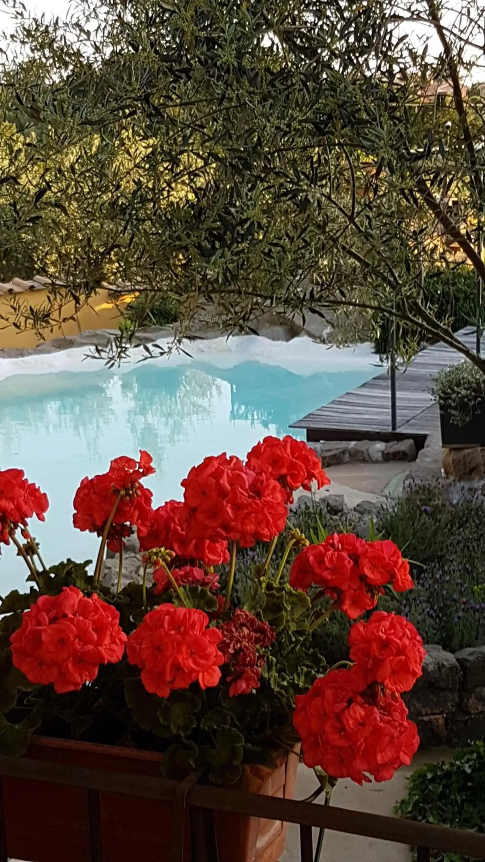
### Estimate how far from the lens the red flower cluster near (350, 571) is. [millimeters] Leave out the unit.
1353

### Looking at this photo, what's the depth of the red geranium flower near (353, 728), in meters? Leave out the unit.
1.213

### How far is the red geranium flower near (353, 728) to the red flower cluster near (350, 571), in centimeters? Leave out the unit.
18.7

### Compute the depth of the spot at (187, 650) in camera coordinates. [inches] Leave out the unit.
48.5

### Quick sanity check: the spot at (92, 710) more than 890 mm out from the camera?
Yes

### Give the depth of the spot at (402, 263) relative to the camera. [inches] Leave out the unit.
58.6

